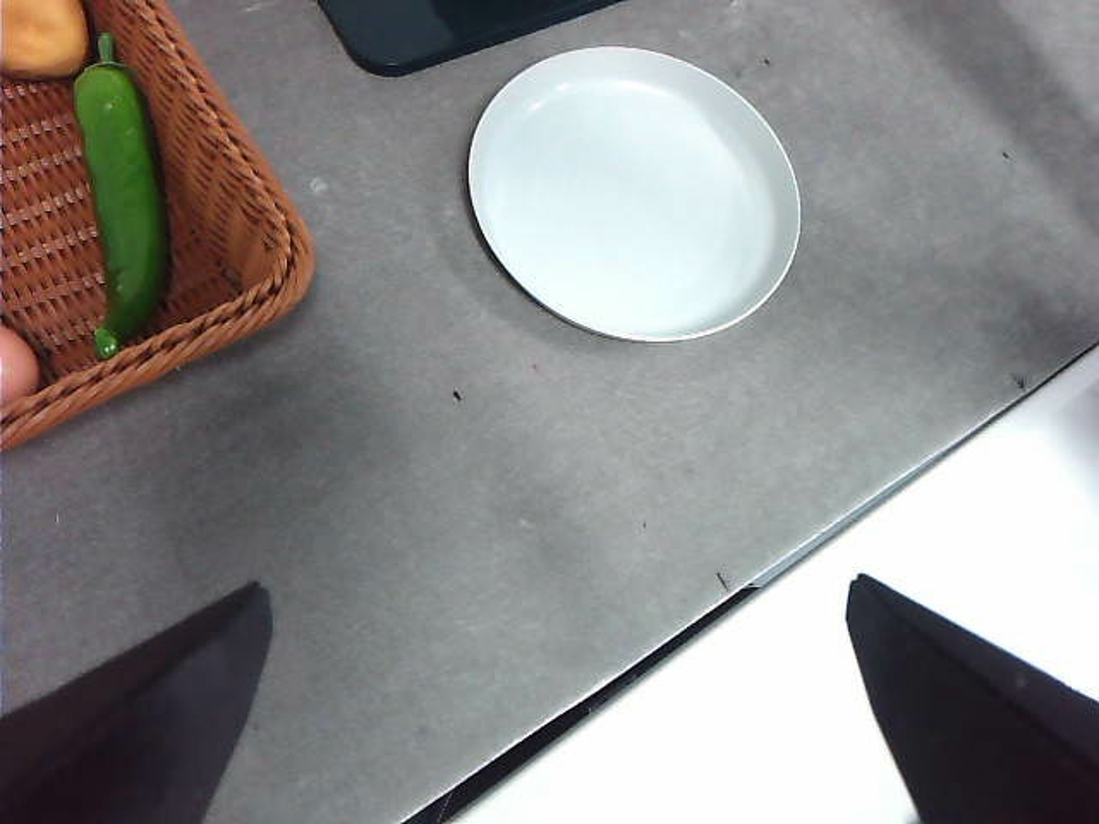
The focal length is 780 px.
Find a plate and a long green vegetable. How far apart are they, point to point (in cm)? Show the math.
Plate: at (636, 189), depth ≈ 44.4 cm
Long green vegetable: at (129, 189), depth ≈ 35.5 cm
Gap in the image plane ≈ 23.9 cm
Depth gap = 44.4 - 35.5 = 8.9 cm
Straight-line distance = √(gap in the image plane² + depth gap²) = √(23.9² + 8.9²) = 25.5 cm
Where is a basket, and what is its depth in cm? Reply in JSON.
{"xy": [224, 189], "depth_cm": 35.0}
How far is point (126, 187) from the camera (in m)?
0.355
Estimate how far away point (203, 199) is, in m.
0.365
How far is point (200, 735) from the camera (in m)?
0.102
